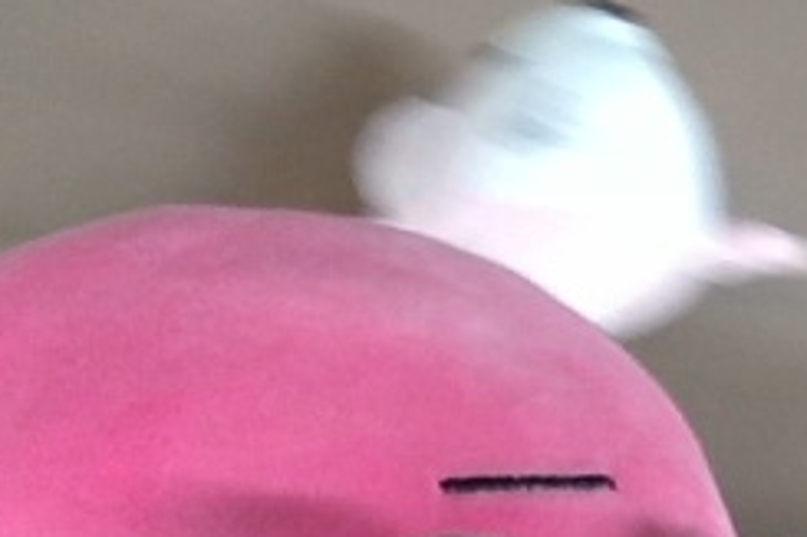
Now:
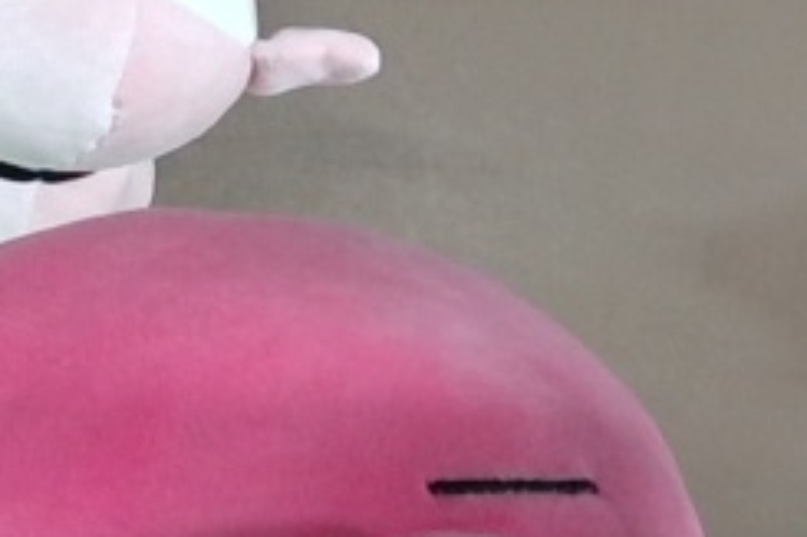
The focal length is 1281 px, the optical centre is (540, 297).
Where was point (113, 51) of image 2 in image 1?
[611, 266]
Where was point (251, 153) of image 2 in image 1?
hidden
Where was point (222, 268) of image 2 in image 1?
moved
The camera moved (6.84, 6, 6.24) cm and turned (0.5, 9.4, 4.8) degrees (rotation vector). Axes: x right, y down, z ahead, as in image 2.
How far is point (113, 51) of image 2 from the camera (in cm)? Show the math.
In image 1: (611, 266)
Lens distortion: small
With the camera's turn undone = (611, 266) rotated by (-0.5, -9.4, -4.8) degrees = (398, 280)
Shift in x = 398 - 113 = 285 px
Pixels from centre = 398 - 540 = -142 px
Depth = (focal length × move right - pixels from centre × move ahead) / shift = (1281 × 6.84 - (-142) × 6.24) / 285 = (8762.04 - (-886.08)) / 285 = 9648.12 / 285 = 33.9 cm
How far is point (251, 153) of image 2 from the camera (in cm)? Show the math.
In image 1: hidden, so can't triangulate
Depth ≈ 52.2 cm
